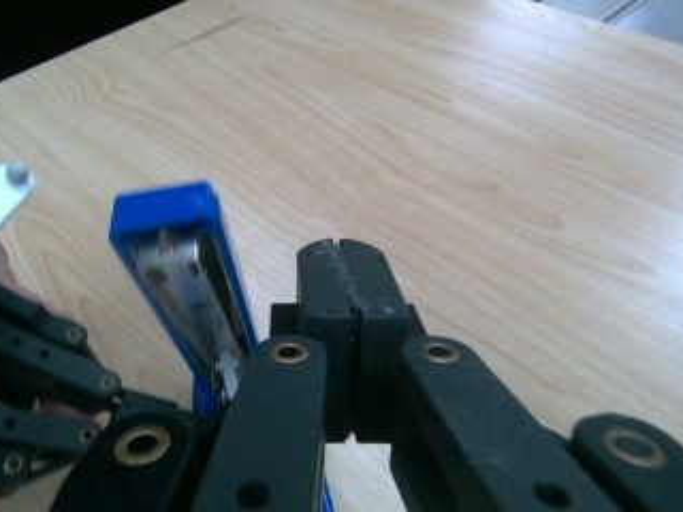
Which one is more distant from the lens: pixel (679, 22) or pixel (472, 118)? pixel (679, 22)
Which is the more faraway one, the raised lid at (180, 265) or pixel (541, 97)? pixel (541, 97)
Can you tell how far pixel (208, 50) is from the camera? 40.4 cm
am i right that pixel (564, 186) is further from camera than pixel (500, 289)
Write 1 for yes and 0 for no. 1
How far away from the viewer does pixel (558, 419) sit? 20.9 cm
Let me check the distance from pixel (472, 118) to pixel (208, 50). 23.7 cm
